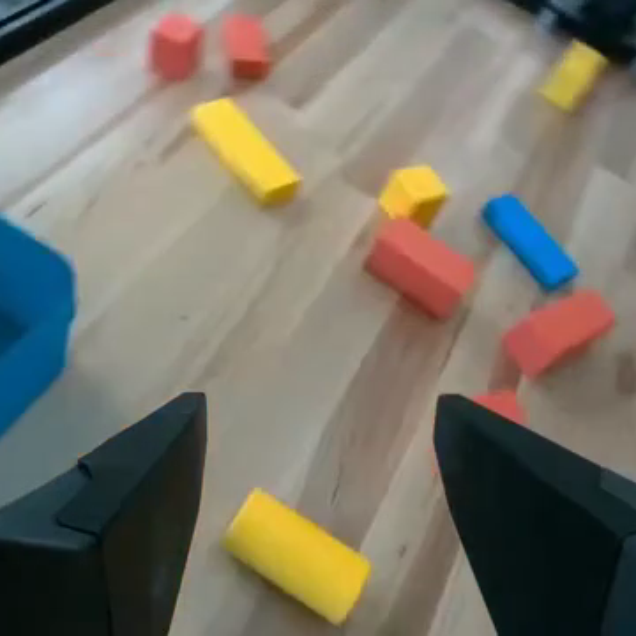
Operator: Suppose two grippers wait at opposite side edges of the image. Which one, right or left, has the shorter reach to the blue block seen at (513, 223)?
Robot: right
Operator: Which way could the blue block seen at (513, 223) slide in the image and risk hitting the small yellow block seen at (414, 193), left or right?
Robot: left
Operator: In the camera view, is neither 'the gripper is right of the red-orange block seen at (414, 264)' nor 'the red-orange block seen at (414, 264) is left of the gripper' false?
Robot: no
